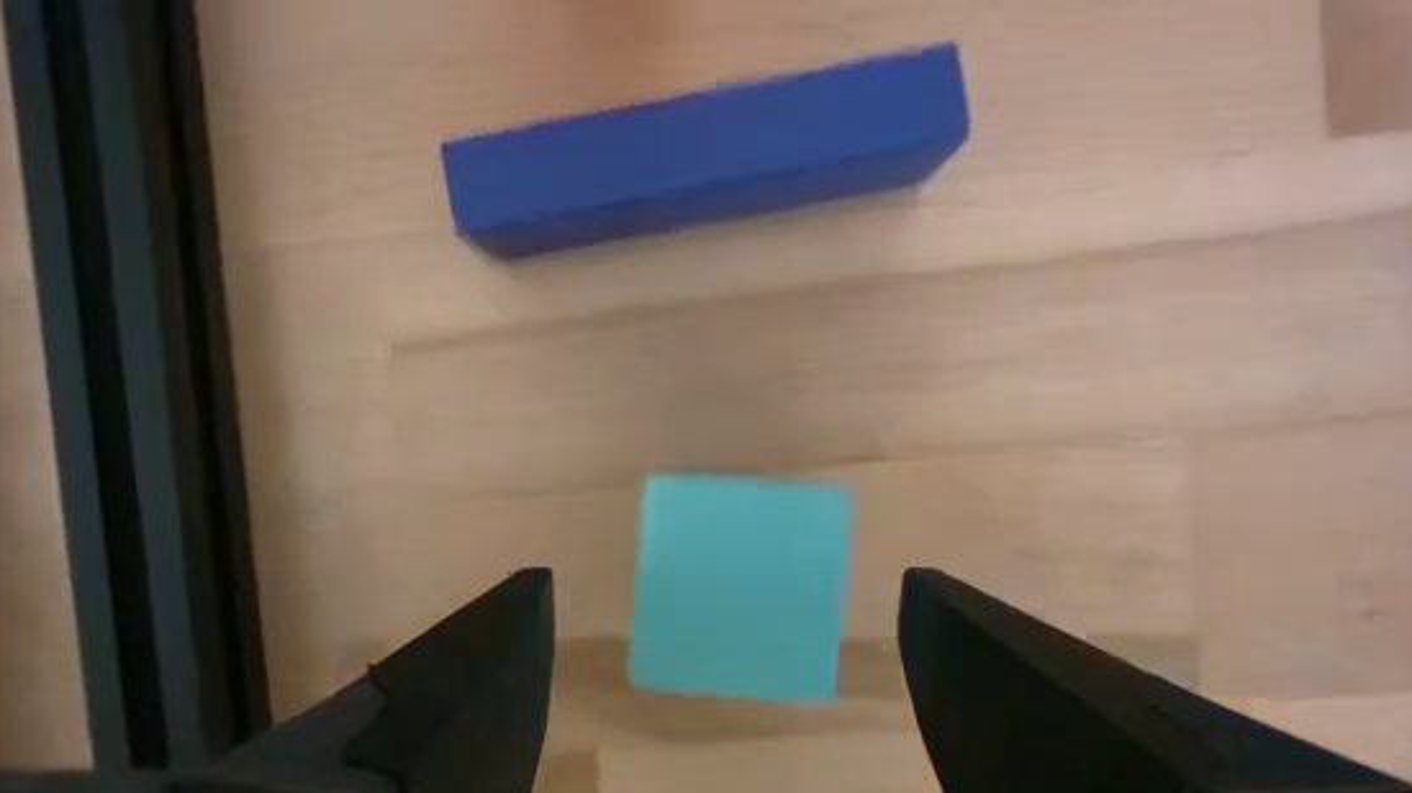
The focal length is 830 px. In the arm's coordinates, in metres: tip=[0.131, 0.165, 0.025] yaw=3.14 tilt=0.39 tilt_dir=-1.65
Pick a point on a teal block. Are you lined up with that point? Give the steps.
Teal block: pixel (743, 588)
Spot straight below the gripper: (712, 607)
Error right in the picture ≈ 0.005 m
Error up in the picture ≈ 0.003 m
Picture right, in the arm's axes = (cos(yaw), sin(yaw)) = (cos(3.14), sin(3.14)) = (-1.000, 0.002)
Picture up, in the arm's axes = (-sin(yaw), cos(yaw)) = (-0.002, -1.000)
Move = error right × picture right + error up × picture up = 0.005 × (-1.000, 0.002) + 0.003 × (-0.002, -1.000) = (-0.005, -0.003) m
Goal = tip + move = (0.131, 0.165) + (-0.005, -0.003) = (0.126, 0.162) m
Length of the move = √((-0.005)² + (-0.003)²) = 0.006 m
Lined up (within 0.02 m)? 0.006 < 0.02, so yes
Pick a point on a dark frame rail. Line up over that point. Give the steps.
Dark frame rail: pixel (116, 386)
Spot straight below the gripper: (712, 607)
Error right in the picture ≈ -0.090 m
Error up in the picture ≈ 0.033 m
Picture right, in the arm's axes = (cos(yaw), sin(yaw)) = (cos(3.14), sin(3.14)) = (-1.000, 0.002)
Picture up, in the arm's axes = (-sin(yaw), cos(yaw)) = (-0.002, -1.000)
Move = error right × picture right + error up × picture up = -0.090 × (-1.000, 0.002) + 0.033 × (-0.002, -1.000) = (0.090, -0.033) m
Goal = tip + move = (0.131, 0.165) + (0.090, -0.033) = (0.221, 0.132) m
Length of the move = √(0.090² + (-0.033)²) = 0.096 m
Lined up to begin with (within 0.02 m)? 0.096 ≥ 0.02, so no
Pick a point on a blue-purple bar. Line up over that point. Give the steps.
Blue-purple bar: pixel (707, 150)
Spot straight below the gripper: (712, 607)
Error right in the picture ≈ 0.001 m
Error up in the picture ≈ 0.067 m
Picture right, in the arm's axes = (cos(yaw), sin(yaw)) = (cos(3.14), sin(3.14)) = (-1.000, 0.002)
Picture up, in the arm's axes = (-sin(yaw), cos(yaw)) = (-0.002, -1.000)
Move = error right × picture right + error up × picture up = 0.001 × (-1.000, 0.002) + 0.067 × (-0.002, -1.000) = (-0.001, -0.067) m
Goal = tip + move = (0.131, 0.165) + (-0.001, -0.067) = (0.130, 0.098) m
Length of the move = √((-0.001)² + (-0.067)²) = 0.067 m
Lined up to begin with (within 0.02 m)? 0.067 ≥ 0.02, so no
